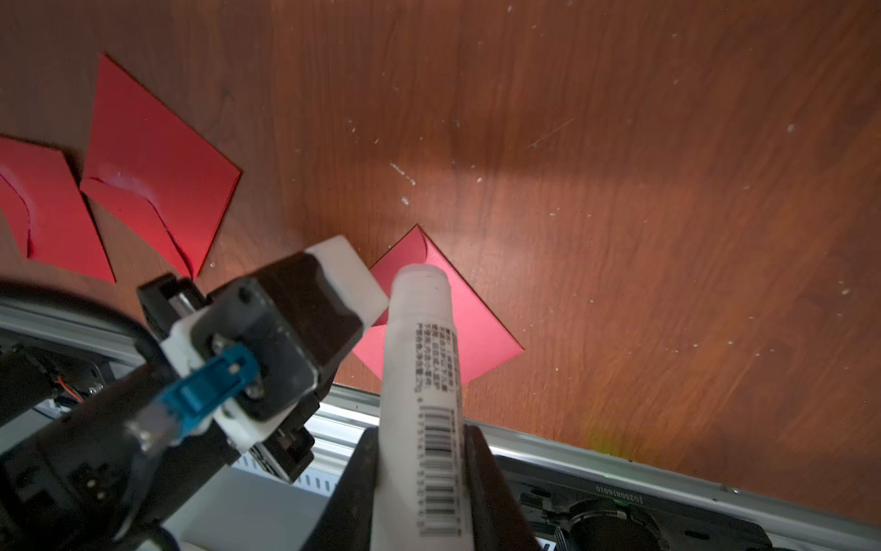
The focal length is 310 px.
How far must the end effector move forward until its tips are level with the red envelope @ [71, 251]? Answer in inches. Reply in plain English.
In the gripper's forward direction, the gap from the tips to the red envelope @ [71, 251] measures 7.1 inches.
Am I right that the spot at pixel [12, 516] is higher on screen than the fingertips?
No.
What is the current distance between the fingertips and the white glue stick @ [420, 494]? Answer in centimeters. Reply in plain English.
The white glue stick @ [420, 494] sits 2.4 centimeters from the gripper's fingertips.
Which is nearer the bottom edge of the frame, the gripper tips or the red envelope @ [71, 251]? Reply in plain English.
The gripper tips are nearer the bottom of the frame than the red envelope @ [71, 251].
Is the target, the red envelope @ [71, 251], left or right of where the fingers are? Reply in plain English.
With respect to the fingers, the red envelope @ [71, 251] is located on the left.
